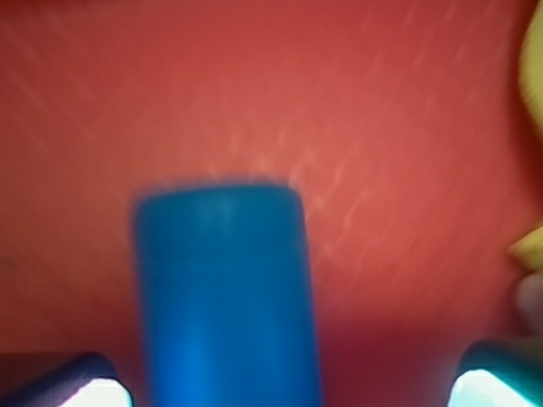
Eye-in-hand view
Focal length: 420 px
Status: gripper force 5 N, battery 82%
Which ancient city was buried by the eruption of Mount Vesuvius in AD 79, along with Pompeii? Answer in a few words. Herculaneum
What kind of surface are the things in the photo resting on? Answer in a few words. A red, slightly shiny surface
Work out how far the bottle seen at (x=228, y=350) is from the camera's viewpoint. A rough figure will do. 73 mm.
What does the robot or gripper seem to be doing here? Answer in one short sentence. The gripper seems to be reaching for a blue cylindrical object, perhaps to pick it up.
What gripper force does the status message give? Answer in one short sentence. The gripper force is 5 N.
Looking at this photo, what's the depth of point (x=109, y=229)? A rough figure will do. 101 mm.
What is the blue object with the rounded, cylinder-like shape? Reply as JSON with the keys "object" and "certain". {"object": "a blue cylinder, possibly a bottle or a capped container", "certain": false}
